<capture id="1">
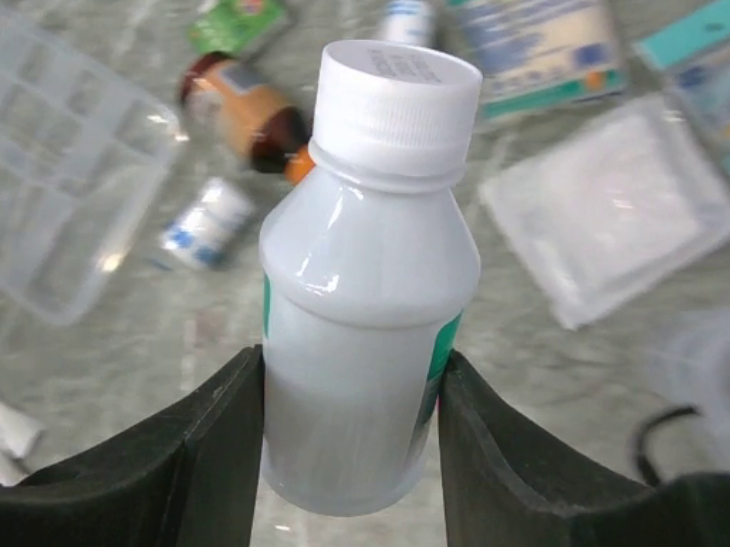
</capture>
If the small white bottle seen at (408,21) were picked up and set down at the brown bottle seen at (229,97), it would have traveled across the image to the left.
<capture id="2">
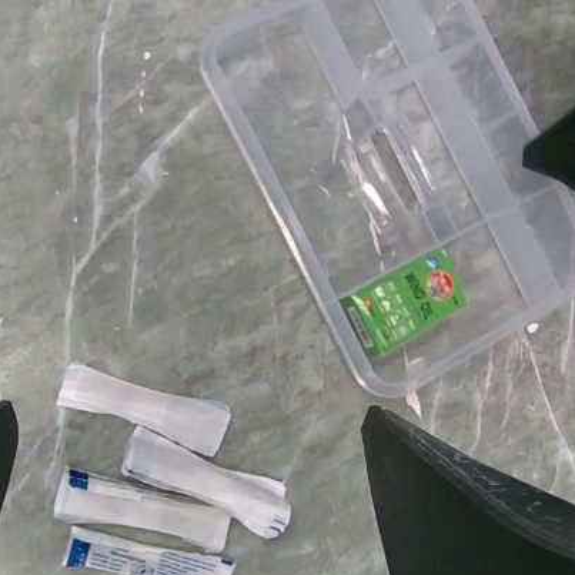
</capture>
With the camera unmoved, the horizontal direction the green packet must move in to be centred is left.
